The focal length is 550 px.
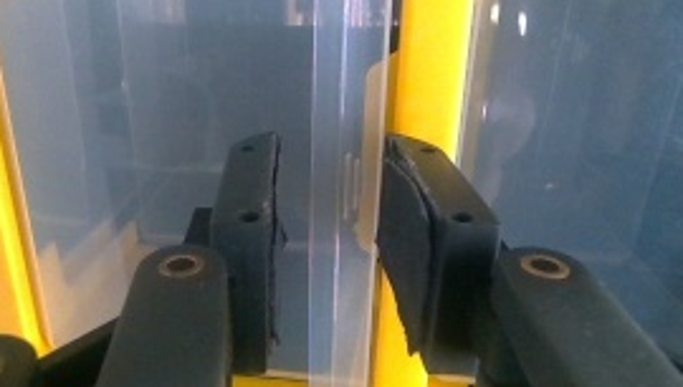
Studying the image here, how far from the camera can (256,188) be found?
0.282 ft

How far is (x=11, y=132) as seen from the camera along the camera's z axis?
0.112m

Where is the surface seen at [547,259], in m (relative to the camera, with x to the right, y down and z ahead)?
(0.027, 0.009, 0.077)

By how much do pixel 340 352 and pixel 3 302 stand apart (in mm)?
79

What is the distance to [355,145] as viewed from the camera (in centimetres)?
8.9

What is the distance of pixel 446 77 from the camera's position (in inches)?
3.93

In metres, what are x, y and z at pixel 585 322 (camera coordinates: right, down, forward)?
(0.027, 0.014, 0.065)

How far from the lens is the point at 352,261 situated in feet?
0.320

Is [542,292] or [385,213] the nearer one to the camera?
[542,292]

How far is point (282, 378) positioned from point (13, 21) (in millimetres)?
103

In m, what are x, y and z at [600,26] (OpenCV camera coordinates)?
(0.077, -0.050, 0.170)

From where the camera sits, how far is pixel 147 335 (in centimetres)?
5.9

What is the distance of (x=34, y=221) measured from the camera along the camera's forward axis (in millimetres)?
123

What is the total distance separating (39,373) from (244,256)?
29 millimetres

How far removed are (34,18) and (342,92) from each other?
0.080m

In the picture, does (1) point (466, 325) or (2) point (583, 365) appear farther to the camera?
(1) point (466, 325)

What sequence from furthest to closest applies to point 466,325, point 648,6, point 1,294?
point 648,6 > point 1,294 > point 466,325

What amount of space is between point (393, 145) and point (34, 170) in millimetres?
87

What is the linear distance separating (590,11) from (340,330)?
0.398ft

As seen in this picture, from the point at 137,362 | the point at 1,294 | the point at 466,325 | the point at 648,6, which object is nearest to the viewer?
the point at 137,362

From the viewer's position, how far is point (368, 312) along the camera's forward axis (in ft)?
0.387

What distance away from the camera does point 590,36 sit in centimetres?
17.1

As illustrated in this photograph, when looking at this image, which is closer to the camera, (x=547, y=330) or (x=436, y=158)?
(x=547, y=330)
